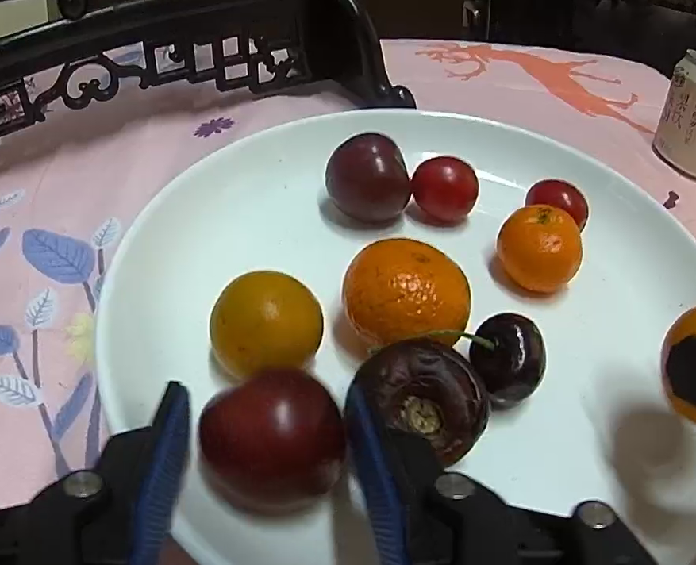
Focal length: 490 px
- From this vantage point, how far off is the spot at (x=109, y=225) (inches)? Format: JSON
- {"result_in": 9}
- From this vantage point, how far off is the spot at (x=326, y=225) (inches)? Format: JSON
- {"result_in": 9}
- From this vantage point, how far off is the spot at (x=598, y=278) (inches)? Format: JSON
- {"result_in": 8}
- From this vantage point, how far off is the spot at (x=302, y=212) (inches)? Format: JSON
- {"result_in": 9}
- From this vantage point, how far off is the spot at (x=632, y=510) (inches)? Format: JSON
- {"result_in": 5}
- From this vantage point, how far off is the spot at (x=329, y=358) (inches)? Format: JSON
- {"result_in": 7}
